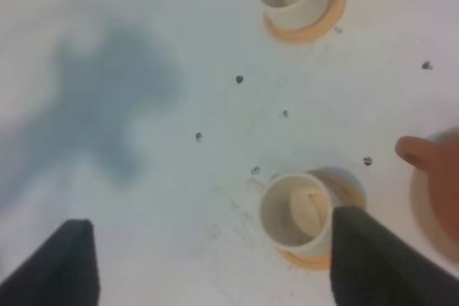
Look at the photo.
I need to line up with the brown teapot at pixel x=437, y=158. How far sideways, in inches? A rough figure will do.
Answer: right: 6 in
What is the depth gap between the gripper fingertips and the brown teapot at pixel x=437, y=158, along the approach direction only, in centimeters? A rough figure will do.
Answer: 17 cm
